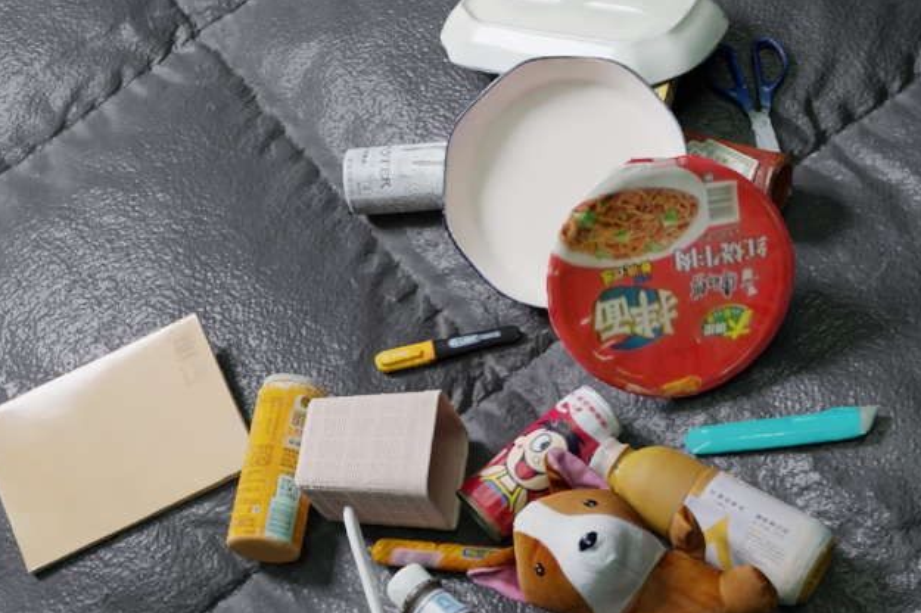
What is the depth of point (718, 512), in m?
0.974
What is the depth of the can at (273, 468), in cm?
108.5
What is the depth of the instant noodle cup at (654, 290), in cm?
105.8
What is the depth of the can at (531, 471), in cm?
105.4
